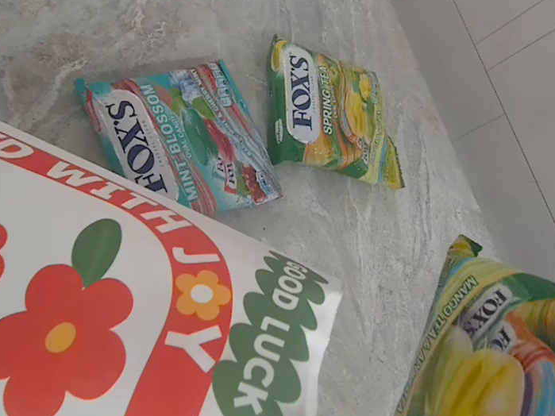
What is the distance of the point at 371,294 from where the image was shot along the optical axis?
54.0cm

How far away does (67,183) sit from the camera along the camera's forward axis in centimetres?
21.0

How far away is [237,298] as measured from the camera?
19.7 centimetres

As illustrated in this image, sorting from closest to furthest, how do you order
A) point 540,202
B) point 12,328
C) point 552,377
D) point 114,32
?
point 12,328 → point 552,377 → point 114,32 → point 540,202

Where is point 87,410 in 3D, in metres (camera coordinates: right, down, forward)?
(-0.060, 0.059, 0.177)

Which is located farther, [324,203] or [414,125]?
[414,125]

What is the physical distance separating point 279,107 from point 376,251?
173 millimetres

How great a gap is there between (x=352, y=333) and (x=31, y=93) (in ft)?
1.117

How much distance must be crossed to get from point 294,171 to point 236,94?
92 mm

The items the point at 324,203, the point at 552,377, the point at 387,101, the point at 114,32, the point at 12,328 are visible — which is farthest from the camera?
the point at 387,101

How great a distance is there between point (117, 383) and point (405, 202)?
0.479 m

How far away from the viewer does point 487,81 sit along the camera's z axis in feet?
2.315

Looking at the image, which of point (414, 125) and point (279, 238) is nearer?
point (279, 238)

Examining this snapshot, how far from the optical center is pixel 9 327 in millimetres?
184

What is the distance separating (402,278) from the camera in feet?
1.879

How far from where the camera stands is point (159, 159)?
43.9 cm

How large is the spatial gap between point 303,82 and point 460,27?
0.296 m

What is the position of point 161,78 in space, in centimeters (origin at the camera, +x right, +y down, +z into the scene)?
(-10.3, -10.8, 46.1)

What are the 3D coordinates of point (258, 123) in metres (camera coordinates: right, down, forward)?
(-0.020, -0.080, 0.525)

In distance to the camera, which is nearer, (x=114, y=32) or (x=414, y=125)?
(x=114, y=32)

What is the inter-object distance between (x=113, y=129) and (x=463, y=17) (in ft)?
1.698

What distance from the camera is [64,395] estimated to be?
178 mm

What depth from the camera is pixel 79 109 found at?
1.383 ft
